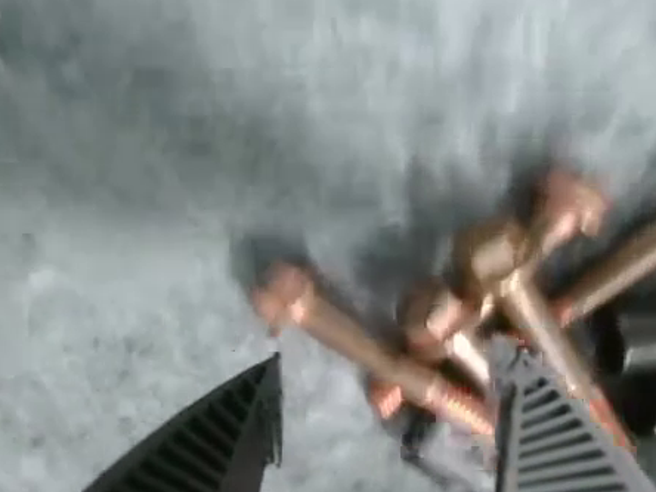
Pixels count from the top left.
### If I'm looking through this camera, how far away is the spot at x=251, y=246 in centimeters? Answer in a sentence.
The camera is 15.7 cm from the spot at x=251, y=246.

### Estimate how far from the lens the bolts near x=489, y=259 is. Use centimeters. Answer in a sentence.
The bolts near x=489, y=259 sit about 14.8 cm away.

### What is the distance between the camera and the spot at x=541, y=161 in centimeters? Answer in a sentence.
The camera is 16.4 cm from the spot at x=541, y=161.

### In this picture, how far from the camera is the spot at x=52, y=53 in centimeters? Tell me briefly.
Depth: 15.0 cm.

### Give the depth of the spot at x=381, y=380 relative to the camera. Use centimeters. Tell me briefly.
15.7 cm from the camera.

